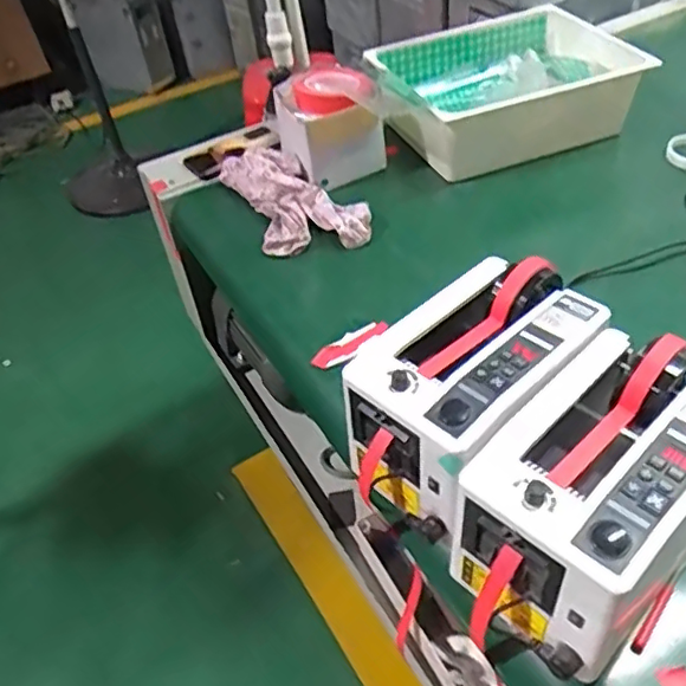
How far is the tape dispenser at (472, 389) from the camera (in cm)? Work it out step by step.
Edge pixels: (543, 259), (360, 492)
Physical span across the view ≈ 27.2 cm
Span in the image = sqrt((543 - 360)^2 + (492 - 259)^2) = 296 px
Focal length ≈ 680 px
Distance from the camera = focal length * physical span / span in the image = 680 * 27.2 / 296 = 62.5 cm
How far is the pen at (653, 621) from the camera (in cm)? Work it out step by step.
Edge pixels: (672, 583), (633, 653)
Physical span across the view ≈ 6.3 cm
Span in the image = sqrt((672 - 633)^2 + (653 - 583)^2) = 80 px
Distance from the camera = focal length * physical span / span in the image = 680 * 6.3 / 80 = 53.5 cm
